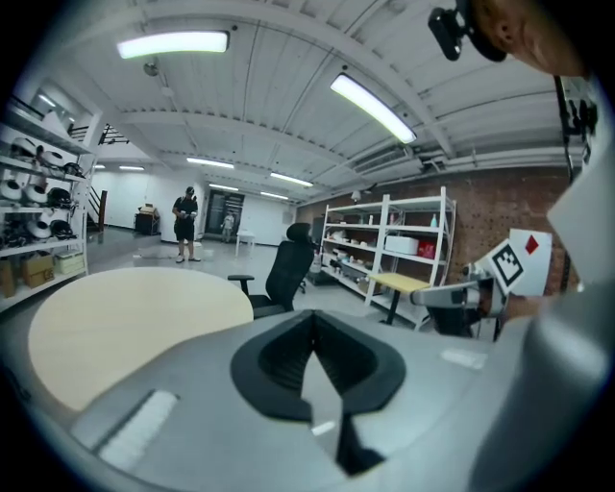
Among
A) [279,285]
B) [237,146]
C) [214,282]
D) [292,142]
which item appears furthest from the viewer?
[237,146]

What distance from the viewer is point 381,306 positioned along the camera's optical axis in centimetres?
216.8

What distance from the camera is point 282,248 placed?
1.25 m

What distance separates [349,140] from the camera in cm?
212.1

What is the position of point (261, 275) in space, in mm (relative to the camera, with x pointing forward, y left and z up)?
(2992, 990, -724)

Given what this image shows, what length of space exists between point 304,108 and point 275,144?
1.15 meters

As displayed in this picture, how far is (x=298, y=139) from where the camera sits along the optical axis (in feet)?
7.34

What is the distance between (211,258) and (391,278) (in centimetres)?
378.9

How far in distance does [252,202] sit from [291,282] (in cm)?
500.7

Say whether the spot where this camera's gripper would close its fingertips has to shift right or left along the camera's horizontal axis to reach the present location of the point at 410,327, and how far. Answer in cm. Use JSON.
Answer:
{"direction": "right", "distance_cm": 135.6}

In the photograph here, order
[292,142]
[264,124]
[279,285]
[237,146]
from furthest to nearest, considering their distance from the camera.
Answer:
[237,146] > [292,142] > [264,124] > [279,285]

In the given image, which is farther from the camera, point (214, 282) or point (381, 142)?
point (381, 142)

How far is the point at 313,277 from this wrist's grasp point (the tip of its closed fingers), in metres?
2.92

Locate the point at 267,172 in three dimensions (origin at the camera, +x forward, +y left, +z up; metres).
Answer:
(3.801, 1.141, 1.964)

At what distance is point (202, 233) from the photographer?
16.092 feet

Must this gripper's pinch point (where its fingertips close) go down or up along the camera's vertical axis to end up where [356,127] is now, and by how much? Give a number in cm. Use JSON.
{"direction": "up", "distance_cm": 174.2}

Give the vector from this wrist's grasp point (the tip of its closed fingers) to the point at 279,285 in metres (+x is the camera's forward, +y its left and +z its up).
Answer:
(0.981, 0.232, -0.292)

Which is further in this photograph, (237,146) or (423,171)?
(237,146)

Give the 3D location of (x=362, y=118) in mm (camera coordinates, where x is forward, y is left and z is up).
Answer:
(1553, -745, 1677)

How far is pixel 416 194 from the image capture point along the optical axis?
7.167 ft

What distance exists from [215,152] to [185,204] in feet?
4.96

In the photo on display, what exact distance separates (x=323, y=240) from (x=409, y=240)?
228.3 centimetres

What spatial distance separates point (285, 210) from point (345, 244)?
3.47m

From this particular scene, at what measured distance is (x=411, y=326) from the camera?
1544 millimetres

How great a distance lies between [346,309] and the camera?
197.0cm

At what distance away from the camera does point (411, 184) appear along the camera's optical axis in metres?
2.27
